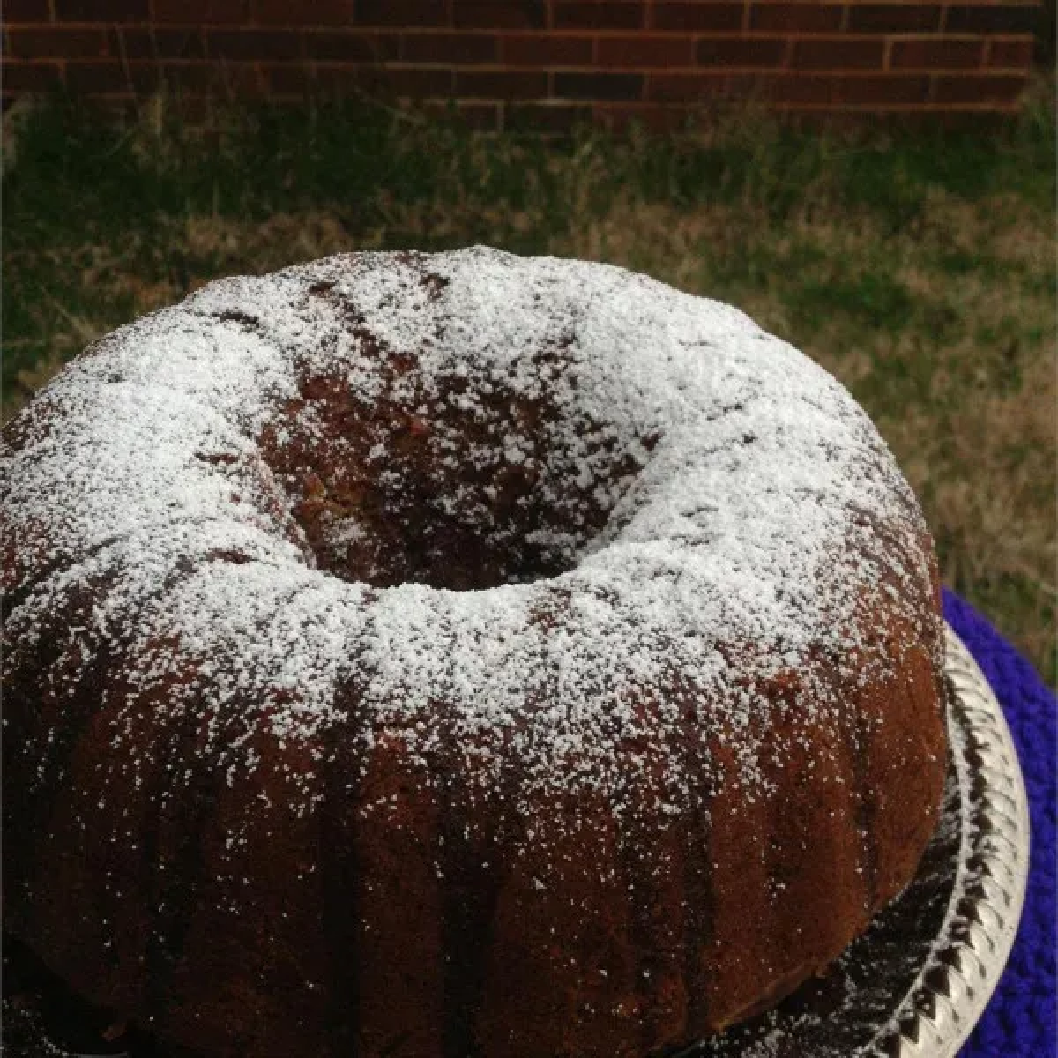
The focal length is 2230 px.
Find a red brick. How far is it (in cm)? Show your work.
Pixel: (700, 87)
Edges: (648, 89), (760, 83)
Apparent size = sqrt((760 - 648)^2 + (89 - 83)^2) = 112 px
Actual size ≈ 21.0 cm
Distance from the camera = focal length * actual size / apparent size = 2230 * 21.0 / 112 = 418.1 cm
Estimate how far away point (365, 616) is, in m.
1.972
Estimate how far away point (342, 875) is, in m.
1.896
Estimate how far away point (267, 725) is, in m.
1.909
